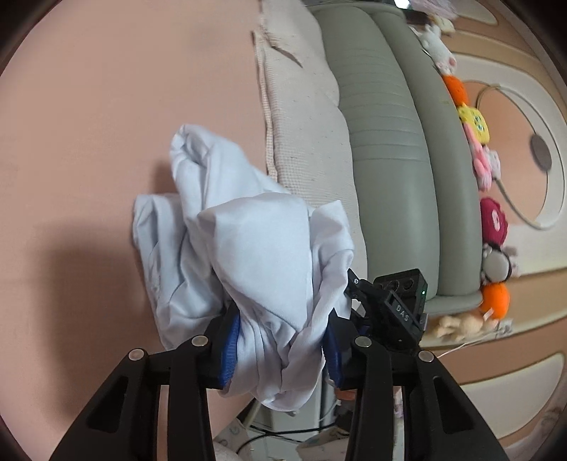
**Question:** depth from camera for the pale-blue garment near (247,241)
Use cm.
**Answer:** 9.2 cm.

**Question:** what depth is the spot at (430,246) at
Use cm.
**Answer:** 60.6 cm.

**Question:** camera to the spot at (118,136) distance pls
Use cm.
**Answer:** 12.0 cm.

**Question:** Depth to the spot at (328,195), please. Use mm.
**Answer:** 431 mm.

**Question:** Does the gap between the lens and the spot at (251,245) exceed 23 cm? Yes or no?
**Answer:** No.

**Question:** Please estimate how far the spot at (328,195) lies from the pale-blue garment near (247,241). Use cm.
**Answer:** 36.9 cm.

